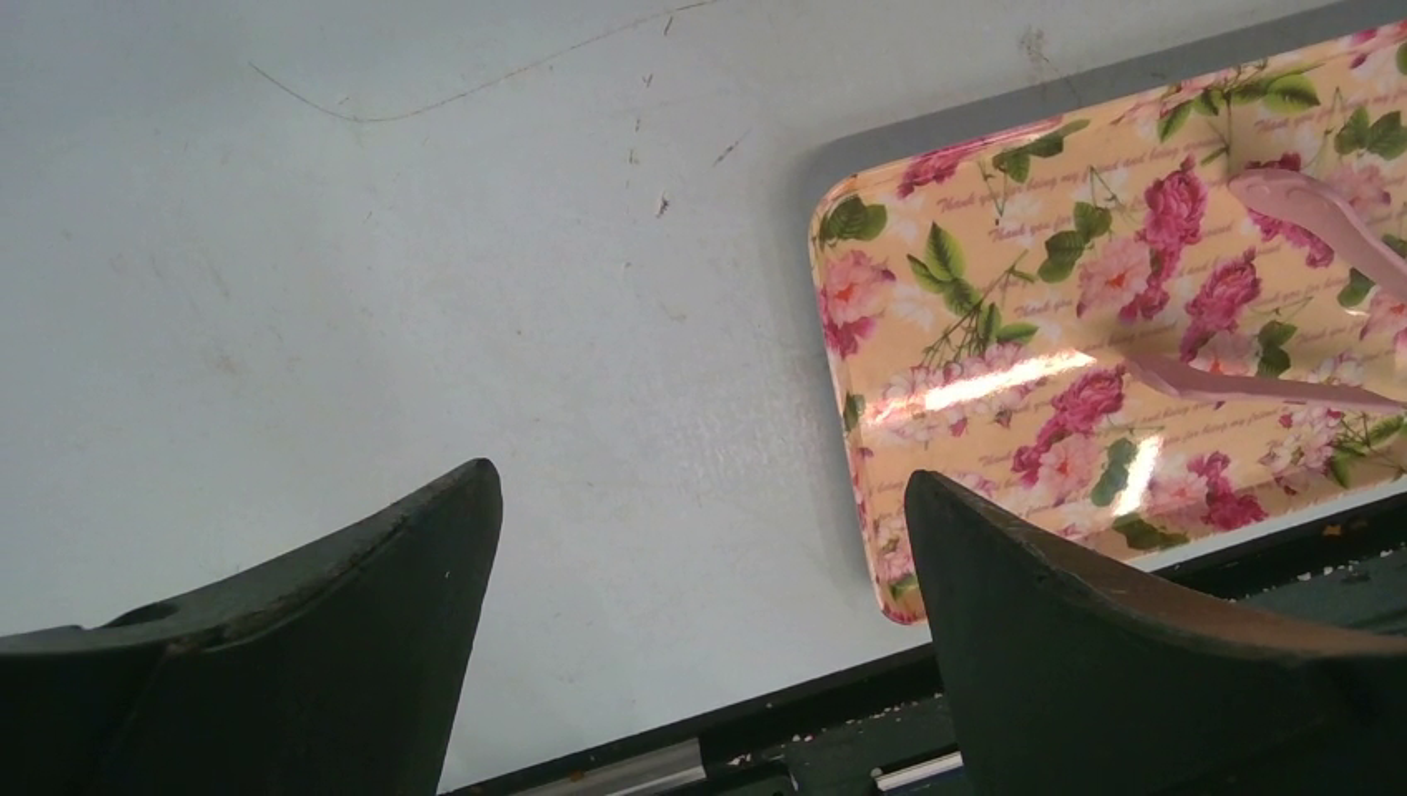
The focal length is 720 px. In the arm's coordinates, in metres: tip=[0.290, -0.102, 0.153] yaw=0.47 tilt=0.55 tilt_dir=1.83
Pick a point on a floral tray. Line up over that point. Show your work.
Floral tray: pixel (1032, 252)
Going straight down, the gripper lands at: (655, 322)
Gap right in the image: about 0.155 m
Gap up in the image: about 0.025 m
Image right, in the arm's axes = (cos(yaw), sin(yaw)) = (cos(0.47), sin(0.47)) = (0.892, 0.453)
Image up, in the arm's axes = (-sin(yaw), cos(yaw)) = (-0.453, 0.892)
Move = gap right * image right + gap up * image up = 0.155 * (0.892, 0.453) + 0.025 * (-0.453, 0.892) = (0.127, 0.093) m
Target = tip + move = (0.290, -0.102) + (0.127, 0.093) = (0.417, -0.009) m
Distance to move = sqrt(0.127^2 + 0.093^2) = 0.157 m
Lined up before the move (within 0.02 m)? 0.157 >= 0.02, so no
